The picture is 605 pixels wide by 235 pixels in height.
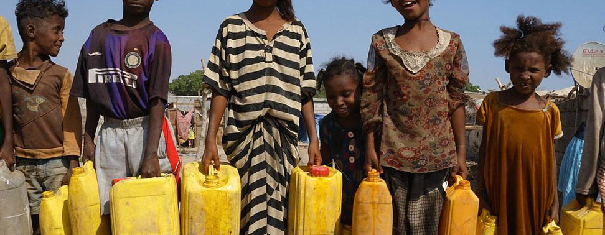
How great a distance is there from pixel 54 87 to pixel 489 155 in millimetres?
2727

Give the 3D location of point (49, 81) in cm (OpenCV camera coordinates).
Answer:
(-158, -23, 347)

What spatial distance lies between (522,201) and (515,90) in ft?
2.15

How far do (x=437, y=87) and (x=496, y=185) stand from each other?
0.72m

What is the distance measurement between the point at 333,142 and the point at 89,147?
1.39 metres

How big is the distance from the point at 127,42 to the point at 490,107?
2.12 metres

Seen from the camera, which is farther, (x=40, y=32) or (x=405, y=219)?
(x=40, y=32)

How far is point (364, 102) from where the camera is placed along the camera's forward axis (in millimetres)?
2970

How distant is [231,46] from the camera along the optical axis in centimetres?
293

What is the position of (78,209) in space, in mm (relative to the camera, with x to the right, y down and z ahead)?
(-1135, 467, 2814)

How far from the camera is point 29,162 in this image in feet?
11.2

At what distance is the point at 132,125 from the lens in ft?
9.90

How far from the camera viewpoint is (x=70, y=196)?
9.28 feet

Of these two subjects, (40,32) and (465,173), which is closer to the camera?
(465,173)

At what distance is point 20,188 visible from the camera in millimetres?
3115

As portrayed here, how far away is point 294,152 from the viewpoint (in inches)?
119

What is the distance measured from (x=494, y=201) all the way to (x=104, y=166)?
2.22 meters

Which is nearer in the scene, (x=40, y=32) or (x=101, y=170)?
(x=101, y=170)

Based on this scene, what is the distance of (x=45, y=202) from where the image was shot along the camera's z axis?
9.51 ft

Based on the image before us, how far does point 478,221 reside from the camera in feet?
9.91

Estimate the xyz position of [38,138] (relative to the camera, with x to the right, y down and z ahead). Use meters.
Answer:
(-1.61, 0.13, 3.39)
